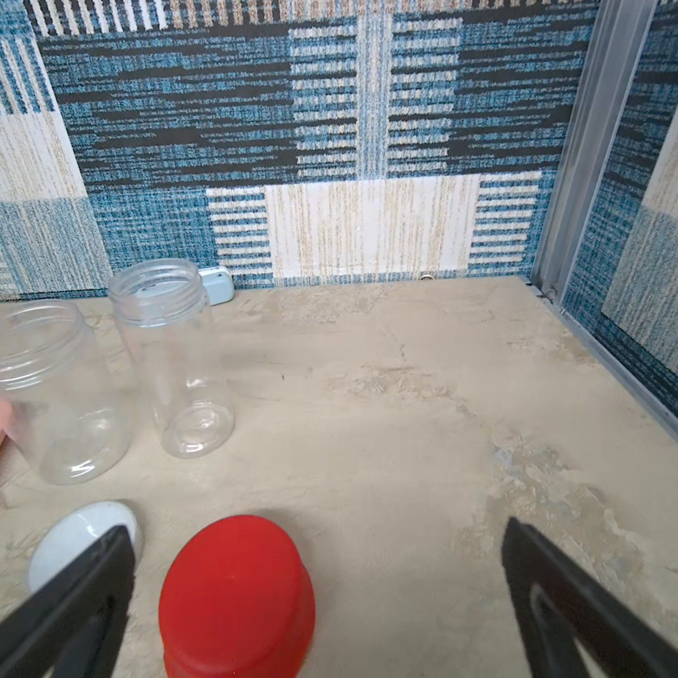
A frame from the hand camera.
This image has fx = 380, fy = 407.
<question>How far past the fingertips, in the pointing direction, is the red lid at (238, 601)? A rough figure will do.</question>
<answer>39 millimeters</answer>
<question>How much left-right adjustment before the fingers are lined up with the red lid at (238, 601)? A rough figure will do.</question>
<answer>37 millimeters left</answer>
